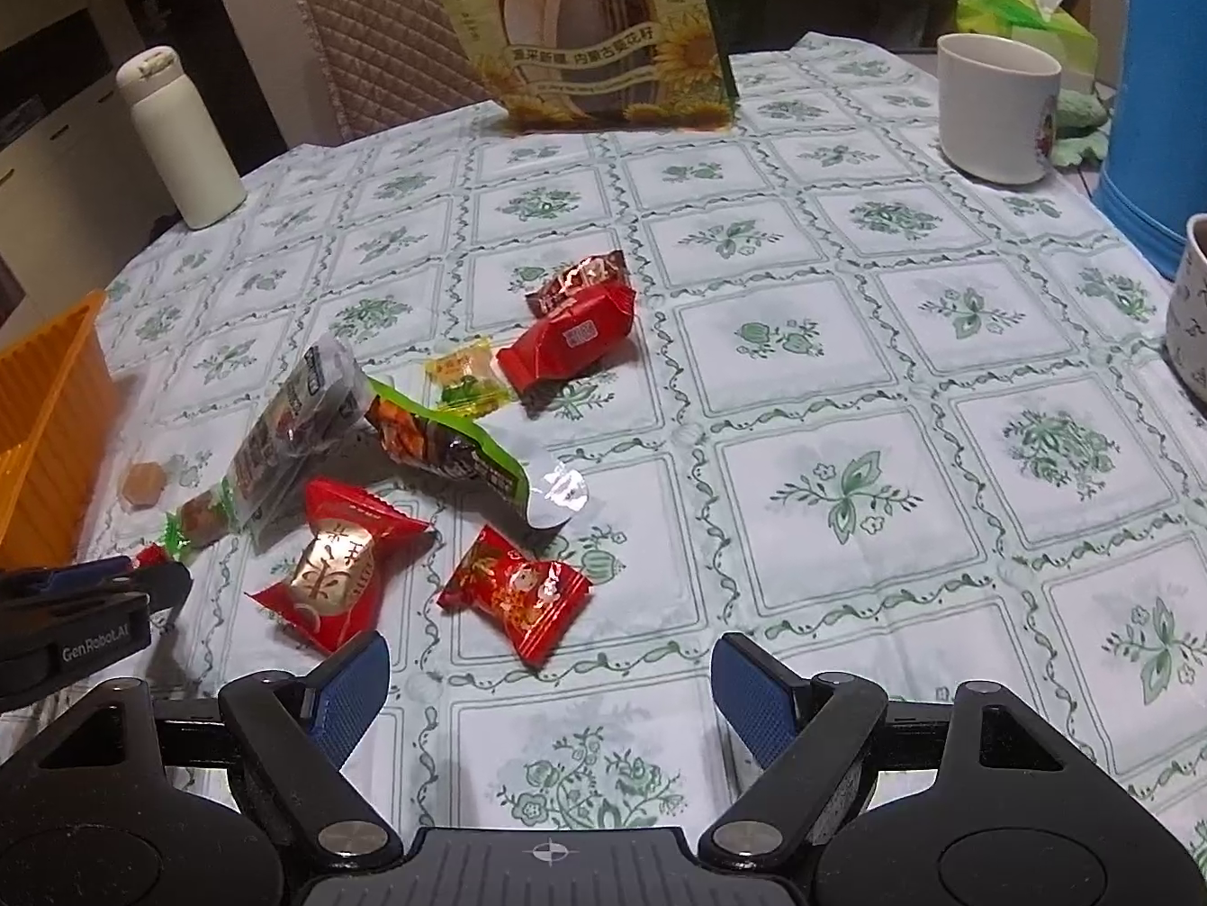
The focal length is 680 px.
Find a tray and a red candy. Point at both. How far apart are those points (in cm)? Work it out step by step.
Tray: at (1, 454), depth ≈ 39.6 cm
Red candy: at (518, 594), depth ≈ 21.1 cm
Gap across the image ≈ 42.2 cm
Depth gap = 39.6 − 21.1 = 18.5 cm
Distance = √(gap across the image² + depth gap²) = √(42.2² + 18.5²) = 46.1 cm
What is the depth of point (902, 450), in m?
0.228
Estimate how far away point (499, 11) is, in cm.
39.6
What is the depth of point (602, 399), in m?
0.280
